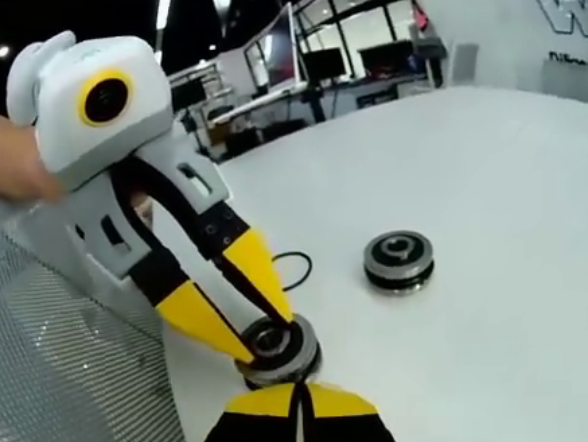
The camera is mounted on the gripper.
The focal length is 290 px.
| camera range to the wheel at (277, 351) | 121 mm |
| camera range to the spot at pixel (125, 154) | 109 mm |
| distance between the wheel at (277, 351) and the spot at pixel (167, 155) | 108 mm |
